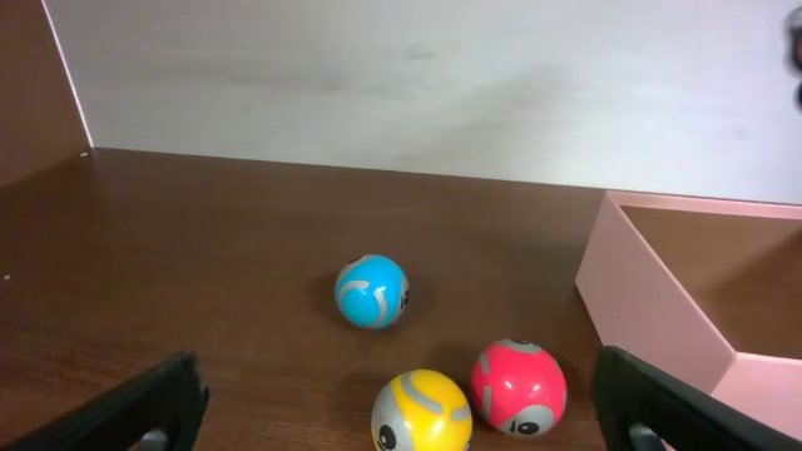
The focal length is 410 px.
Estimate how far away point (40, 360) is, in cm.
30.3
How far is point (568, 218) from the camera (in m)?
0.53
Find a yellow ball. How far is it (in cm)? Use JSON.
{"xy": [421, 414], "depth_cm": 22.1}
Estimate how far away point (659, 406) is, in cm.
7.2
